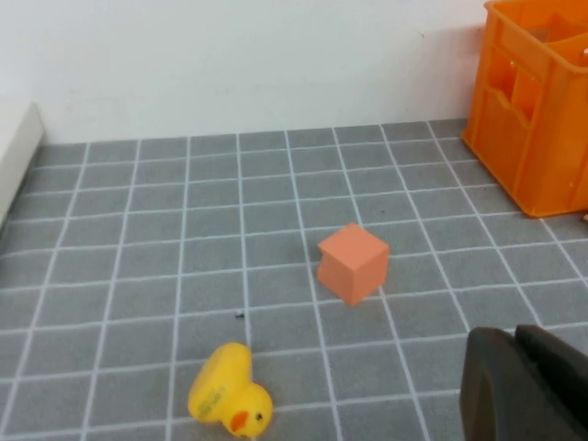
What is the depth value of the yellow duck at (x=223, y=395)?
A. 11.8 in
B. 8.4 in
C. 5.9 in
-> A.
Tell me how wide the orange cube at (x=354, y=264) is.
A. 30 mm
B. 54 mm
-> B.
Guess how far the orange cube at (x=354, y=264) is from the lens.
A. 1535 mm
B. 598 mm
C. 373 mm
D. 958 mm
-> C.
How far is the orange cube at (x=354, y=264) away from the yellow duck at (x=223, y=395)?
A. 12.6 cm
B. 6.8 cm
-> A.
